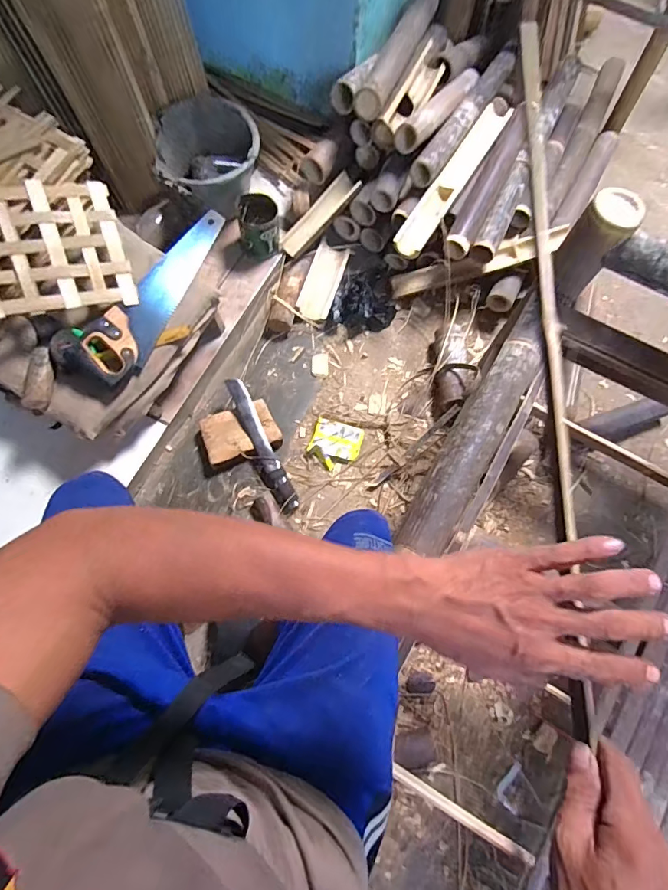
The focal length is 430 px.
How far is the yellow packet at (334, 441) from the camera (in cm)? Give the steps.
Edge pixels: (310, 438), (358, 454)
Real span ≈ 12.0 cm
Span in pixels = sqrt((358 - 310)^2 + (454 - 438)^2) = 51 px
Distance = focal length * real span / span in pixels = 430 * 12.0 / 51 = 101.2 cm
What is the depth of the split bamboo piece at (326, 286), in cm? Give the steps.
Edge pixels: (335, 248), (306, 322)
Real span ≈ 20.7 cm
Span in pixels = sqrt((335 - 306)^2 + (322 - 248)^2) = 79 px
Distance = focal length * real span / span in pixels = 430 * 20.7 / 79 = 112.7 cm
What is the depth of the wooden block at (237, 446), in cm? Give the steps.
Edge pixels: (199, 453), (275, 421)
Real span ≈ 19.0 cm
Span in pixels = sqrt((275 - 199)^2 + (453 - 421)^2) = 82 px
Distance = focal length * real span / span in pixels = 430 * 19.0 / 82 = 99.6 cm
